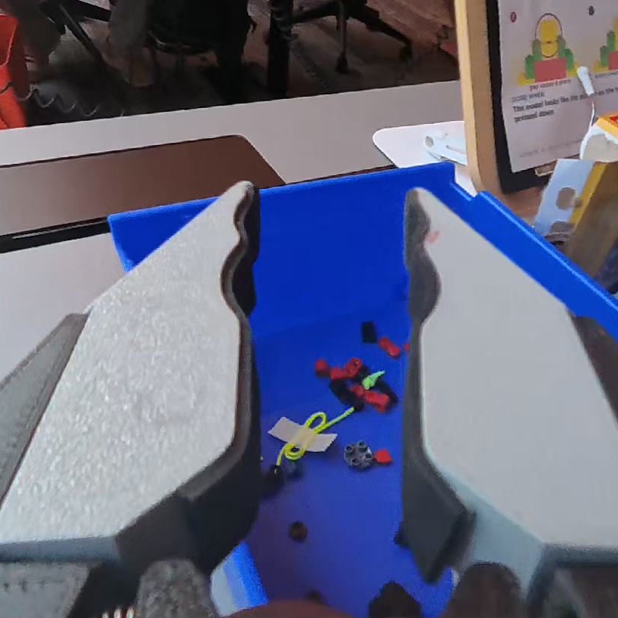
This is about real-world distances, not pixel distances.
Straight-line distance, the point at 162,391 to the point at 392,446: 27.1 centimeters.
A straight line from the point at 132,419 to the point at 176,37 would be 239.4 centimeters long.
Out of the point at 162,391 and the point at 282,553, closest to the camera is the point at 162,391.
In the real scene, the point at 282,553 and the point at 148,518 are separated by 24.1 centimeters, point to point.
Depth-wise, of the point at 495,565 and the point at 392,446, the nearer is the point at 495,565.
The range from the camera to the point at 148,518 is 6.9 centimeters.
